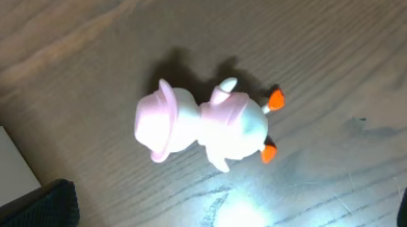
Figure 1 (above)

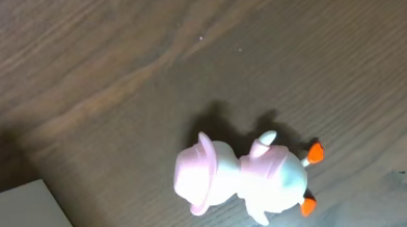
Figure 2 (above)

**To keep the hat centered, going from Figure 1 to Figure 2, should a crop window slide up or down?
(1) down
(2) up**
(1)

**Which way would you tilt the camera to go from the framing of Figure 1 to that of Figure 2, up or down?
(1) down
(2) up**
(2)

